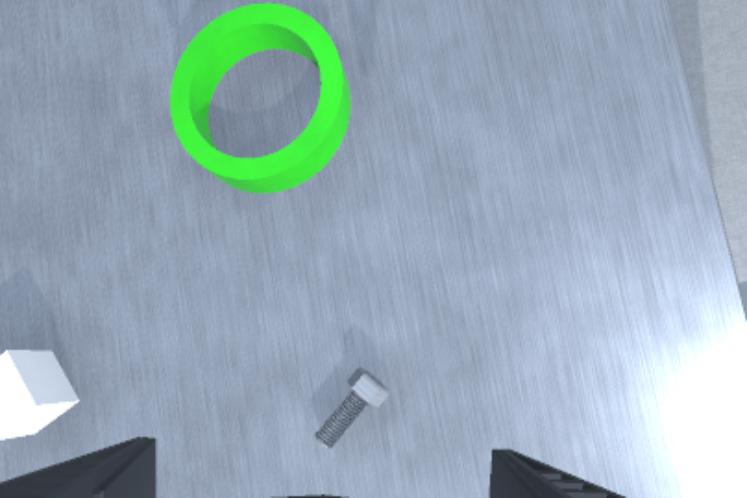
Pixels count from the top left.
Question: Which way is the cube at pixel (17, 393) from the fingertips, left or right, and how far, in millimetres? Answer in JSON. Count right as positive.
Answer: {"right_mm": -169}

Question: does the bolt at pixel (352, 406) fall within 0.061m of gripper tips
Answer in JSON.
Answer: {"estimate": false}

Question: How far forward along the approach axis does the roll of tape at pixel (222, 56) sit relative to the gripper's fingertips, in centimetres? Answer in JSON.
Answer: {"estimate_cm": 17.9}

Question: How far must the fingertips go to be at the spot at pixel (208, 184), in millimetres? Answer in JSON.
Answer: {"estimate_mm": 221}

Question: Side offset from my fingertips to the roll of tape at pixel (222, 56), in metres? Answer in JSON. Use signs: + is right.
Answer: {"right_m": -0.061}

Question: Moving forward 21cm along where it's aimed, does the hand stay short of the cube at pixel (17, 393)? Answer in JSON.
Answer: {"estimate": false}

